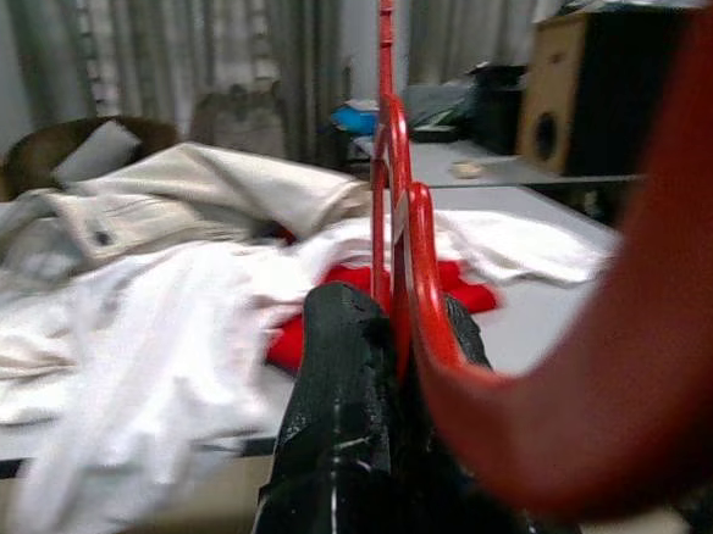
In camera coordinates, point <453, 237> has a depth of 56.6 centimetres.
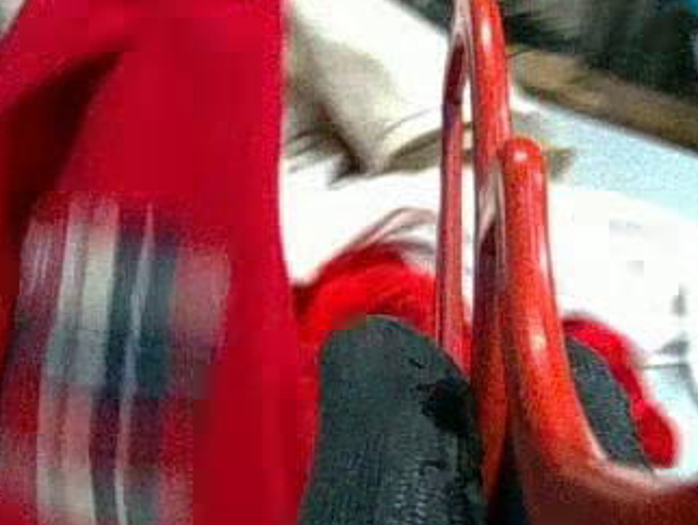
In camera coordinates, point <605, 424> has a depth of 7.0 centimetres.
